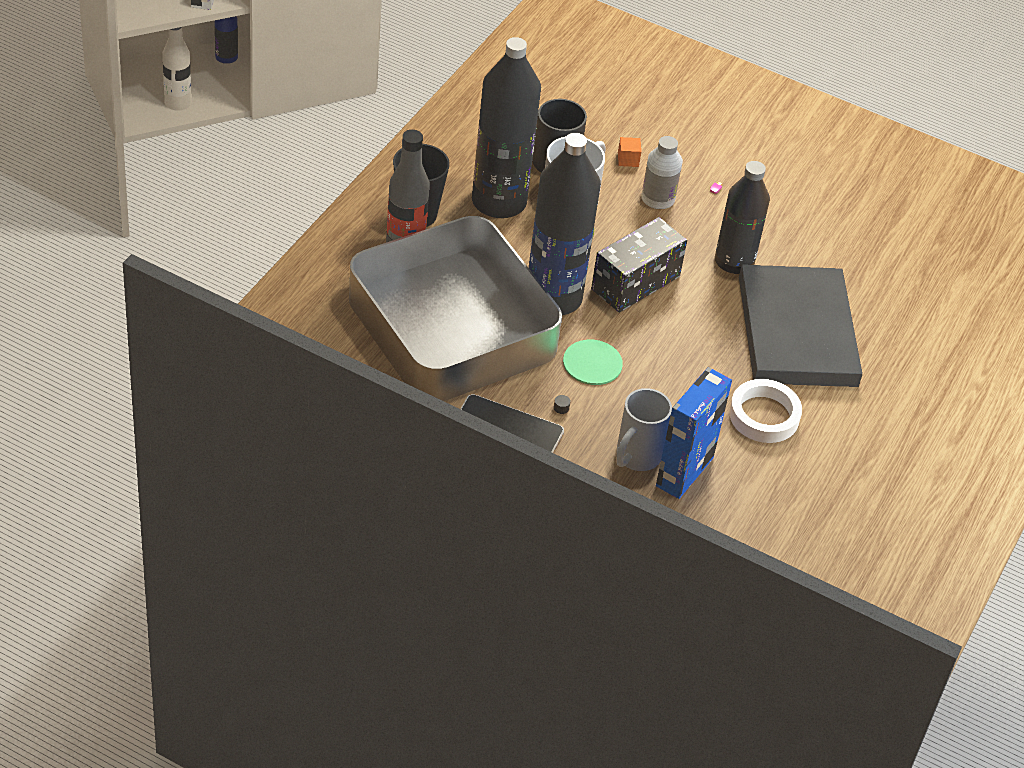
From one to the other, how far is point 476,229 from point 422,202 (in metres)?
0.116

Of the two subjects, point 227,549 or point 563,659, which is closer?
point 563,659

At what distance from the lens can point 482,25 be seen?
5.103m

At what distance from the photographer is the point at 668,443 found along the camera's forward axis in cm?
292.5

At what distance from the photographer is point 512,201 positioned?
331.9 centimetres

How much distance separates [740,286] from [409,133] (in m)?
0.570

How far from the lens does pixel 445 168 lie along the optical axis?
3267 mm

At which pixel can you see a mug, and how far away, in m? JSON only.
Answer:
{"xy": [643, 429], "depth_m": 2.950}

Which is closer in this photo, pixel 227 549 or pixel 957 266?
pixel 227 549

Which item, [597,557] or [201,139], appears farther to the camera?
[201,139]

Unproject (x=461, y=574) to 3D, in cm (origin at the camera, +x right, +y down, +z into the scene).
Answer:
(-6.8, 25.7, 288.0)

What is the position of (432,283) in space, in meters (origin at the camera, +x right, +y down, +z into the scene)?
(-0.120, -0.152, 3.227)

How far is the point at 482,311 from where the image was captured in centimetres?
319.6

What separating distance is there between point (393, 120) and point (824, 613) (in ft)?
8.308

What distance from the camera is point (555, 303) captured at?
3.122 metres

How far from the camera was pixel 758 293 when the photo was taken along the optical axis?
323.4 cm

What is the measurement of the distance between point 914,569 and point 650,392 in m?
0.437

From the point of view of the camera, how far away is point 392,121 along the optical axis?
4.841 meters
